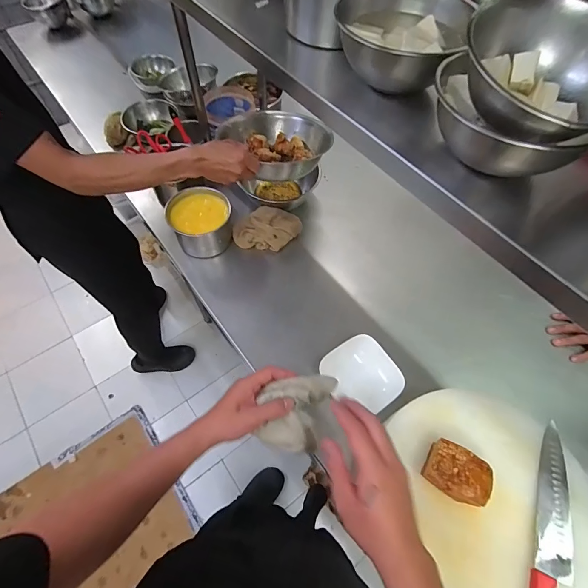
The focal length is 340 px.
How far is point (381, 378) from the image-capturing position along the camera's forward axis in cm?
67.4

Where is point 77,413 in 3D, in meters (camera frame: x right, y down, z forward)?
(-0.950, 0.526, 1.473)

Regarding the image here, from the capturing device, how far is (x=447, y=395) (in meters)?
0.61

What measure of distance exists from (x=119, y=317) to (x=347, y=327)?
39.10 inches

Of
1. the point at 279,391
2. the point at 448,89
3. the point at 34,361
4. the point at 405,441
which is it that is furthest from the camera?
the point at 34,361

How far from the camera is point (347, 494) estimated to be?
1.183ft

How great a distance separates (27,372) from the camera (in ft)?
5.10

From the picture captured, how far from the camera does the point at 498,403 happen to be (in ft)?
1.96

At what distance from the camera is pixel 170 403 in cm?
149.8

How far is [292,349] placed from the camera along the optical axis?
87.5 centimetres

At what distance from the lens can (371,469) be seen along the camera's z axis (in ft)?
1.19

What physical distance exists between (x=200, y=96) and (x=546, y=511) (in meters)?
1.08

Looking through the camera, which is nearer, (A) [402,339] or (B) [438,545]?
(B) [438,545]

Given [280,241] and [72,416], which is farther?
[72,416]

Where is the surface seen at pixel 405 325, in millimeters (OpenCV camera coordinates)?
(295, 84, 889)

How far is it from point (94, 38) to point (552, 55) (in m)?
1.90

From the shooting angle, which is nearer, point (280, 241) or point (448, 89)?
point (448, 89)

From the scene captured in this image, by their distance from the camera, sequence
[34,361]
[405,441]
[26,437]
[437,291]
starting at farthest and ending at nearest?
1. [34,361]
2. [26,437]
3. [437,291]
4. [405,441]

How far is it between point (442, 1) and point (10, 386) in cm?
202.3

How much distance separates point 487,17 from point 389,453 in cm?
43.4

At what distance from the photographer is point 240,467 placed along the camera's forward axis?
1373 mm

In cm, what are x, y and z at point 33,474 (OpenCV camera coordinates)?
(-105.0, 72.7, 135.3)

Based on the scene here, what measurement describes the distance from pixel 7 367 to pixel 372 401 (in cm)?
172.9
